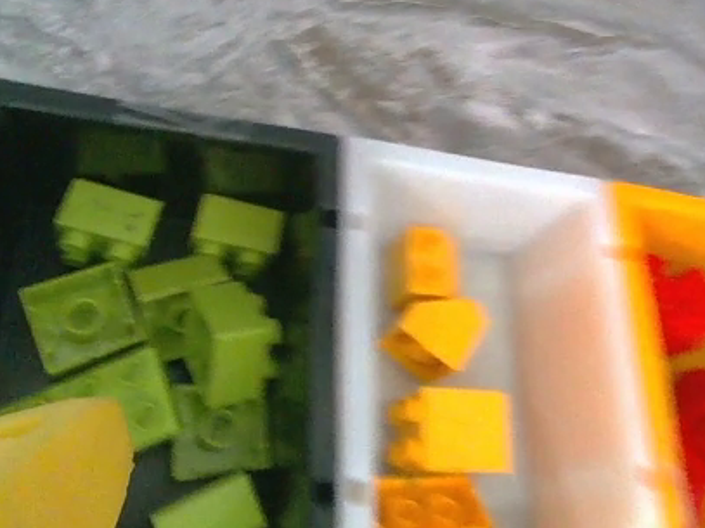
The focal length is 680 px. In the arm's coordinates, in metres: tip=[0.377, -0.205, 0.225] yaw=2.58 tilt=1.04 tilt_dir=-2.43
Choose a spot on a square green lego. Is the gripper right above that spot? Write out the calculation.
Square green lego: pixel (78, 312)
Going straight down, the gripper lands at: (240, 515)
Error right in the picture ≈ -0.066 m
Error up in the picture ≈ 0.065 m
Picture right, in the arm's axes = (cos(yaw), sin(yaw)) = (cos(2.58), sin(2.58)) = (-0.846, 0.533)
Picture up, in the arm's axes = (-sin(yaw), cos(yaw)) = (-0.533, -0.846)
Move = error right × picture right + error up × picture up = -0.066 × (-0.846, 0.533) + 0.065 × (-0.533, -0.846) = (0.021, -0.090) m
Goal = tip + move = (0.377, -0.205) + (0.021, -0.090) = (0.398, -0.295) m
Length of the move = √(0.021² + (-0.090)²) = 0.092 m
Lined up (within 0.02 m)? 0.092 ≥ 0.02, so no
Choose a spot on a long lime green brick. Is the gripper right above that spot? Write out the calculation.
Long lime green brick: pixel (222, 518)
Going straight down, the gripper lands at: (240, 515)
Error right in the picture ≈ -0.005 m
Error up in the picture ≈ -0.001 m
Picture right, in the arm's axes = (cos(yaw), sin(yaw)) = (cos(2.58), sin(2.58)) = (-0.846, 0.533)
Picture up, in the arm's axes = (-sin(yaw), cos(yaw)) = (-0.533, -0.846)
Move = error right × picture right + error up × picture up = -0.005 × (-0.846, 0.533) + (-0.001) × (-0.533, -0.846) = (0.005, -0.002) m
Goal = tip + move = (0.377, -0.205) + (0.005, -0.002) = (0.382, -0.207) m
Length of the move = √(0.005² + (-0.002)²) = 0.005 m
Lined up (within 0.02 m)? 0.005 < 0.02, so yes
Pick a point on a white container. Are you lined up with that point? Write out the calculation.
White container: pixel (579, 520)
Going straight down, the gripper lands at: (240, 515)
Error right in the picture ≈ 0.134 m
Error up in the picture ≈ 0.001 m
Picture right, in the arm's axes = (cos(yaw), sin(yaw)) = (cos(2.58), sin(2.58)) = (-0.846, 0.533)
Picture up, in the arm's axes = (-sin(yaw), cos(yaw)) = (-0.533, -0.846)
Move = error right × picture right + error up × picture up = 0.134 × (-0.846, 0.533) + 0.001 × (-0.533, -0.846) = (-0.114, 0.071) m
Goal = tip + move = (0.377, -0.205) + (-0.114, 0.071) = (0.263, -0.134) m
Length of the move = √((-0.114)² + 0.071²) = 0.134 m
Lined up (within 0.02 m)? 0.134 ≥ 0.02, so no
